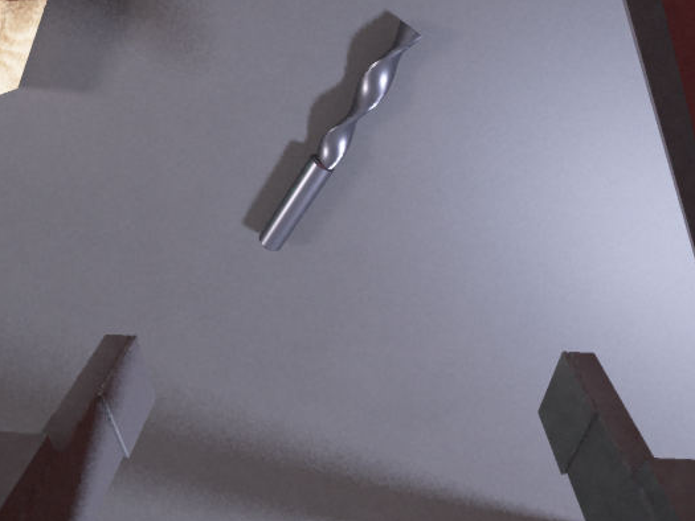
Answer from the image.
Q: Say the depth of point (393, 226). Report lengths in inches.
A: It's 8.6 inches away.
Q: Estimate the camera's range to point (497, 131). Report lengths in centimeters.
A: The camera is 19.1 centimeters from point (497, 131).
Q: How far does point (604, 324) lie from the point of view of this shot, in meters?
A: About 0.250 meters from the camera.
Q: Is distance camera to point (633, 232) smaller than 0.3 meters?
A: Yep
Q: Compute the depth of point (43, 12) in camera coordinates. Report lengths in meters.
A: Close to 0.169 meters.
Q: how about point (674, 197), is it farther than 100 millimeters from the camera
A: Yep
